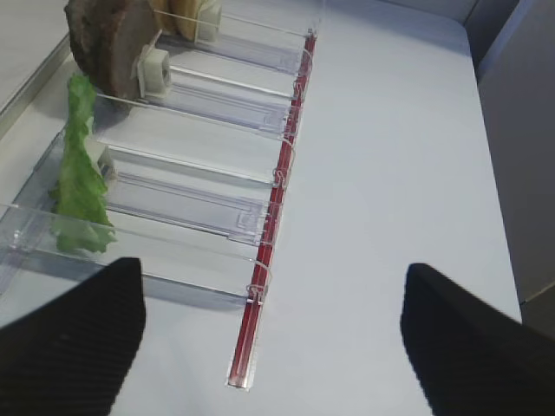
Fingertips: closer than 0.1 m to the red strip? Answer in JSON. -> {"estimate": false}
